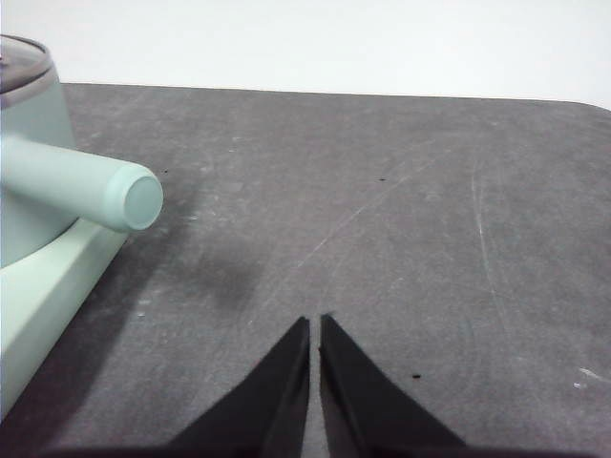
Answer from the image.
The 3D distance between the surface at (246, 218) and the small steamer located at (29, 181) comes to 19.4 cm.
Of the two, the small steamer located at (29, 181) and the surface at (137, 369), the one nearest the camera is the small steamer located at (29, 181).
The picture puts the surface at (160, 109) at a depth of 59.8 cm.
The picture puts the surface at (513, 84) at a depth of 66.8 cm.
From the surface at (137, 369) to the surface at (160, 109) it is 44.3 cm.
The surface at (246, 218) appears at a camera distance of 37.8 cm.
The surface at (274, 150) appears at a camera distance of 50.0 cm.
